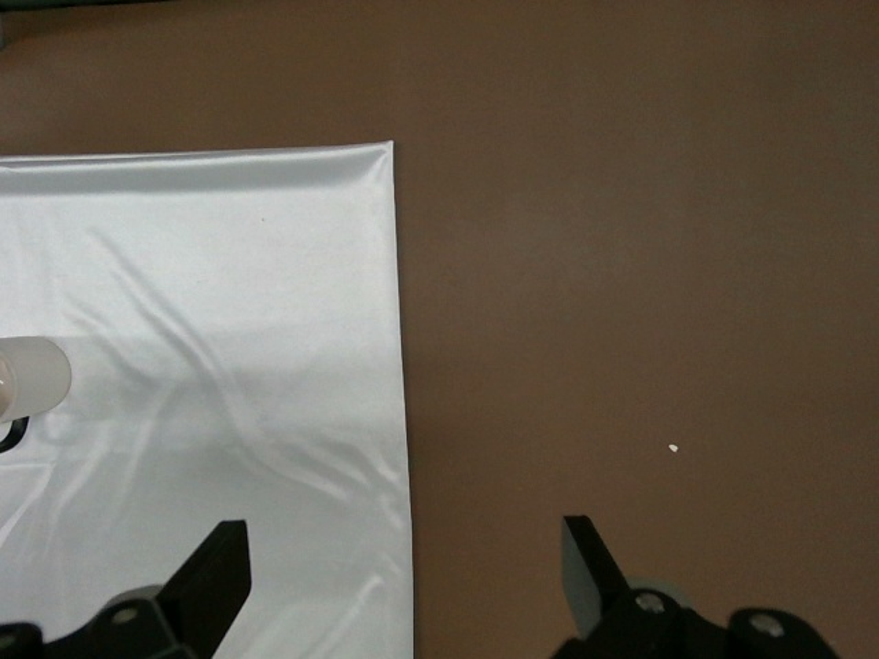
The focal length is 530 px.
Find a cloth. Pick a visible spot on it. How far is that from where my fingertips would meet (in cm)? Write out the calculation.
Where the fingertips would meet: pixel (407, 525), depth ≈ 16.4 cm
Cloth: pixel (212, 288), depth ≈ 59.5 cm
Forward = object depth − fingertip depth = 59.5 − 16.4 = 43.1 cm
Right of the fingertips ≈ -24.8 cm
Down from the fingertips ≈ -10.8 cm
Total distance = √(forward² + right² + down²) = √(43.1² + (-24.8)² + (-10.8)²) = 50.9 cm
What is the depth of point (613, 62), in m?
0.57
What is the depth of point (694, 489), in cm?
60.3
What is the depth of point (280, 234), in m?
0.59
